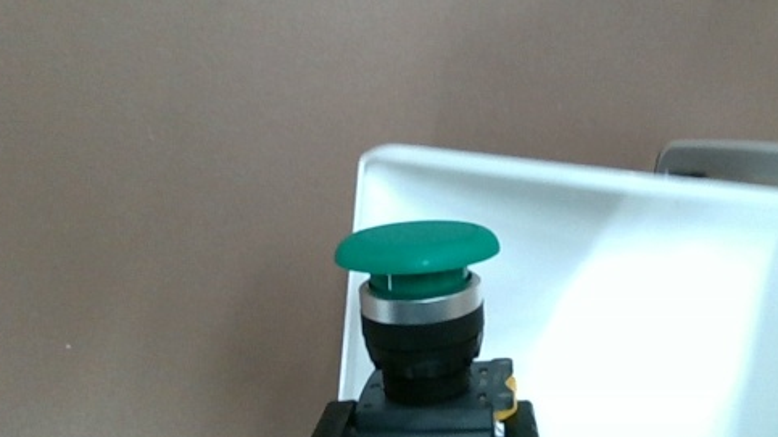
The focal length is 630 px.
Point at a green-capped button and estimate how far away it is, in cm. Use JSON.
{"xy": [413, 260], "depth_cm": 13.4}
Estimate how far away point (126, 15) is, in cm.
26.5
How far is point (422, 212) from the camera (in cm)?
25.2
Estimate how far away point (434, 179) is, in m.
0.25
